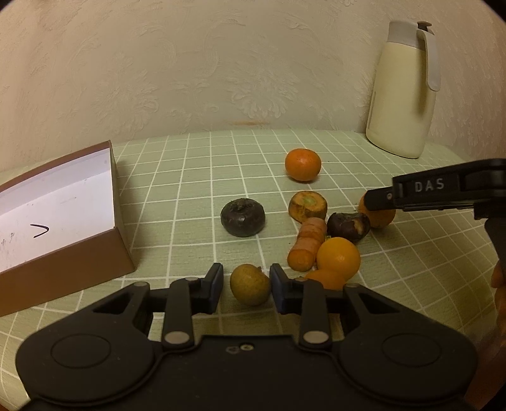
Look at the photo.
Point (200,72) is 4.4 inches above the tabletop.
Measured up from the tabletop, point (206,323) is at 0.0 inches.
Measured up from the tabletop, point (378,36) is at 9.1 inches.
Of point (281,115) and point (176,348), point (176,348) is higher.
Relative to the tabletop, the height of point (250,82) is 3.5 inches.
